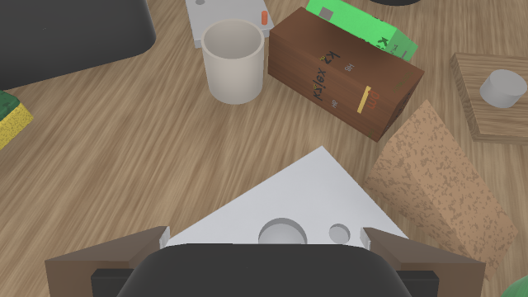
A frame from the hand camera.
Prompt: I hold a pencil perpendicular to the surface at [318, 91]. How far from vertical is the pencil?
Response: 90°

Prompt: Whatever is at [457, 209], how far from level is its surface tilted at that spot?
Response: 31°

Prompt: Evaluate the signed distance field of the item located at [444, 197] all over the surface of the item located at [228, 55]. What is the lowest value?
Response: 112 mm

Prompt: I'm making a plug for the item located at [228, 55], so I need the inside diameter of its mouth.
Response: 43 mm

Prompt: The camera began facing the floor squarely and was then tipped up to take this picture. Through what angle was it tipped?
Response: 33°

